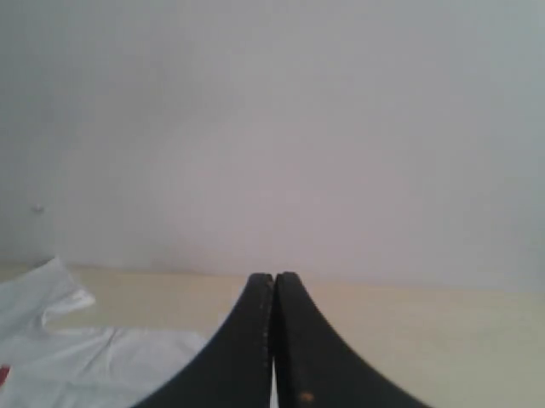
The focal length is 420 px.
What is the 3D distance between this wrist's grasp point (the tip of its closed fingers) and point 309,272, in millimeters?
620

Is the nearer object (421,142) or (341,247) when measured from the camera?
(421,142)

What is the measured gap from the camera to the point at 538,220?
626mm

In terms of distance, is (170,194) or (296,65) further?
(170,194)

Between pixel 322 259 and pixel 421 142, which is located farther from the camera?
pixel 322 259

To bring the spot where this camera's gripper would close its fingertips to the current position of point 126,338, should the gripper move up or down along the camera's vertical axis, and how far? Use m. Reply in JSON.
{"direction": "down", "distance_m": 0.185}

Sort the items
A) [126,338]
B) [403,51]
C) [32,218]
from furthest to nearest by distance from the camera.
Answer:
[32,218], [126,338], [403,51]

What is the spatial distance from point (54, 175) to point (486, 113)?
0.636 m

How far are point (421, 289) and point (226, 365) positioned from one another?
27.73 inches

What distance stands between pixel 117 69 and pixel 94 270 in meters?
0.380

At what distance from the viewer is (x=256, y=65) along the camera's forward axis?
54.8 cm

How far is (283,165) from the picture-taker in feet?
2.024

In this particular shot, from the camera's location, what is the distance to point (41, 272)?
0.747 meters

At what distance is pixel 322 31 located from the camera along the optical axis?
52.0 centimetres

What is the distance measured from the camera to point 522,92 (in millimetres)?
533

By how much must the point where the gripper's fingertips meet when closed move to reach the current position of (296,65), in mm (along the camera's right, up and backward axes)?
(32, 192, -422)

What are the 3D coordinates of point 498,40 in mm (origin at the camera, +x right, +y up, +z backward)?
(272, 176, -506)

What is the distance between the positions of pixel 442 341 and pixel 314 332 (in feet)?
1.989

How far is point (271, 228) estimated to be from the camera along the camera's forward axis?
683mm

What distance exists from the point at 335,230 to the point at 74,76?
44.3 centimetres

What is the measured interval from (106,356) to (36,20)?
1.499ft

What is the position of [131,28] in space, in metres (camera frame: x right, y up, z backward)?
(-0.179, 0.204, -0.542)

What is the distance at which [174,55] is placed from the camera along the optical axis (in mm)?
553

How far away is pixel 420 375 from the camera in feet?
1.823

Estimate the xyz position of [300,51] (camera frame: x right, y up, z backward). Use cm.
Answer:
(3.7, 17.3, -53.4)

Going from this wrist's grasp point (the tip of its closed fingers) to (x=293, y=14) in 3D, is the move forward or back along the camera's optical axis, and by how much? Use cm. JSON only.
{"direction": "forward", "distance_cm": 39.4}

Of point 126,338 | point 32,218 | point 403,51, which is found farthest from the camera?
point 32,218
